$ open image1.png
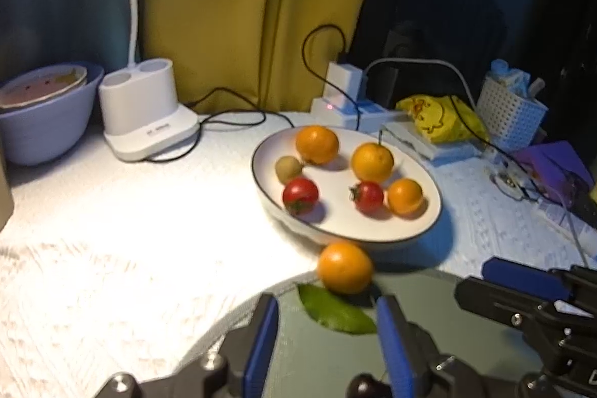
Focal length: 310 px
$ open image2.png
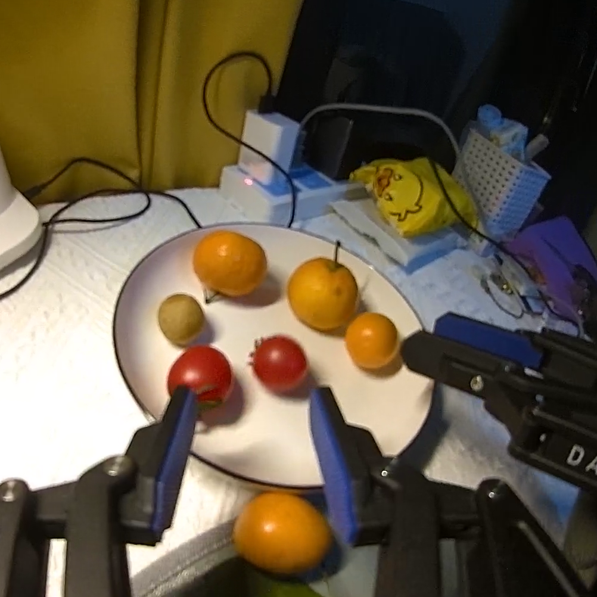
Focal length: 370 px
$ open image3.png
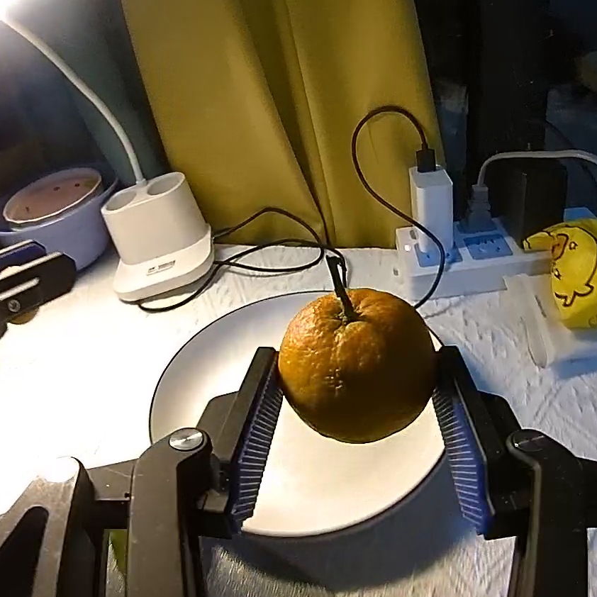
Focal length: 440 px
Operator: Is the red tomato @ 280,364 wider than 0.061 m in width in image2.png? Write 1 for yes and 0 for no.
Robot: 0
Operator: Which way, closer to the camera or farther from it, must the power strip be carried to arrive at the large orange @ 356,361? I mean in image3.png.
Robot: closer
